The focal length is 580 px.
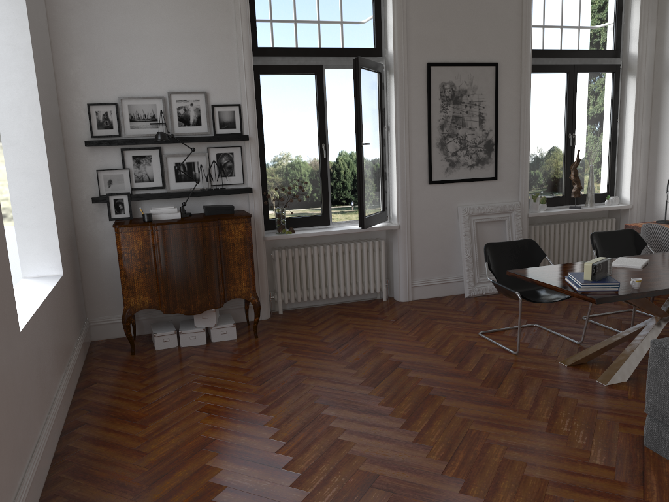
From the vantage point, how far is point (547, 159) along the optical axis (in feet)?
24.1

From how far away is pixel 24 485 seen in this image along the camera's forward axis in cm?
284

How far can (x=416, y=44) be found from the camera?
6.28m

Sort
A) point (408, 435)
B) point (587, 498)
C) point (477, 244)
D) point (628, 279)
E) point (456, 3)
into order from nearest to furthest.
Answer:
point (587, 498), point (408, 435), point (628, 279), point (456, 3), point (477, 244)

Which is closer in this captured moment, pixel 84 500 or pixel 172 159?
pixel 84 500

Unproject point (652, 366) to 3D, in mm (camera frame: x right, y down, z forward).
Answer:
(1792, 578, 3259)

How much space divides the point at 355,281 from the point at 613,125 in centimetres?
402

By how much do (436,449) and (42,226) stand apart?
3.42 metres

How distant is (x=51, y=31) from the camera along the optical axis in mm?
5234

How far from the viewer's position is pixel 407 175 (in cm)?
648

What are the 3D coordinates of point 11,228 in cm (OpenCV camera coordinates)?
(-1115, -121, 1999)

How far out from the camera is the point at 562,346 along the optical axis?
16.6 feet

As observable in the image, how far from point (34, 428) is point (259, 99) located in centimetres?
403

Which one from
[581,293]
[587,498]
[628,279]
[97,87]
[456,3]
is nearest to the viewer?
[587,498]

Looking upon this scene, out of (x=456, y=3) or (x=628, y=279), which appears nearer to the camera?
(x=628, y=279)

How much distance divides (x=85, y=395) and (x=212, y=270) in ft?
4.99

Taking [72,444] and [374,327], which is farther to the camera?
[374,327]

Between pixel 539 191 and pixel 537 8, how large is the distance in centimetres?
219

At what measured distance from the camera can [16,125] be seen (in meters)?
4.39

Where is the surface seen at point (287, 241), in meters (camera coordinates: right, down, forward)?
(-0.53, -0.25, 6.62)

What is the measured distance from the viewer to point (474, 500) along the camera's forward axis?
115 inches

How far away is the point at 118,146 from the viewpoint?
18.3 feet

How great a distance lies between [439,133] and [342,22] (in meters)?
1.60
